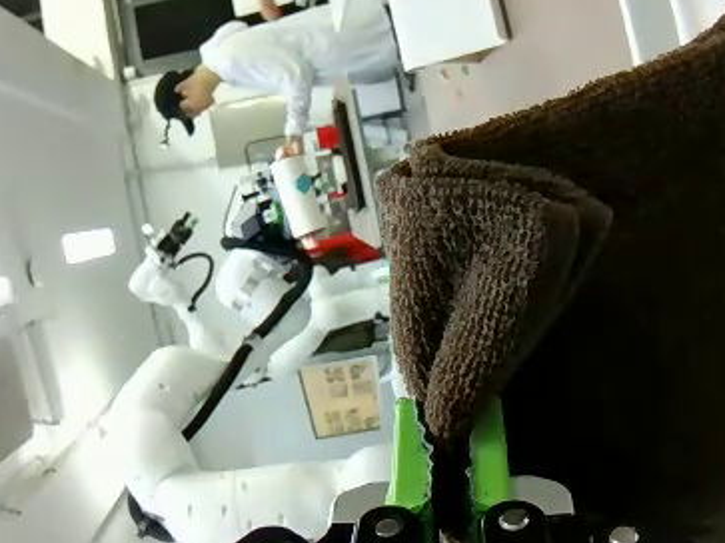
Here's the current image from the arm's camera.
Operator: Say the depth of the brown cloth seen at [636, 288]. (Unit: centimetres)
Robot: roughly 13.1 centimetres
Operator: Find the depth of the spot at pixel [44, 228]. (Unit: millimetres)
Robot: roughly 3826 millimetres
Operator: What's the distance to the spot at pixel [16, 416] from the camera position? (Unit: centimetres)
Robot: roughly 298.3 centimetres
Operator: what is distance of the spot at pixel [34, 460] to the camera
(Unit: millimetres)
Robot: roughly 3069 millimetres
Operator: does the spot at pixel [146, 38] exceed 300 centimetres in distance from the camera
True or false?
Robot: true
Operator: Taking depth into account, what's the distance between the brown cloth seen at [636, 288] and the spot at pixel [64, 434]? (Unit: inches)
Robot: roughly 149.7 inches
